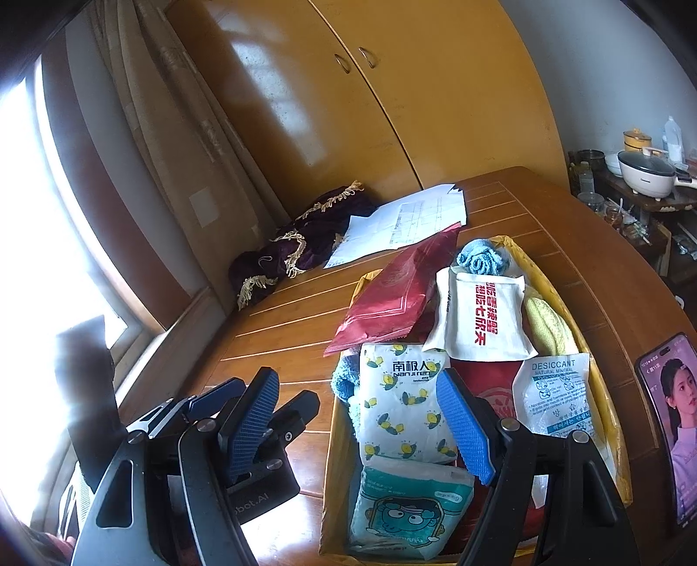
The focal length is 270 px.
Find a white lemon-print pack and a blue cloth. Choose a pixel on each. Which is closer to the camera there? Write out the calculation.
White lemon-print pack: pixel (403, 423), depth ≈ 13.2 cm
Blue cloth: pixel (347, 374), depth ≈ 18.6 cm
Comparison: 13.2 < 18.6
Closer: white lemon-print pack
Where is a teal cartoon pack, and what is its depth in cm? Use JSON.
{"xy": [410, 506], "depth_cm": 10.2}
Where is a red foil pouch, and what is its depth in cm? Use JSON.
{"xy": [390, 305], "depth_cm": 18.8}
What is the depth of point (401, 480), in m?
0.105
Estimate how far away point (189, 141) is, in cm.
48.9
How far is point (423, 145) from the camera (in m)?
0.576
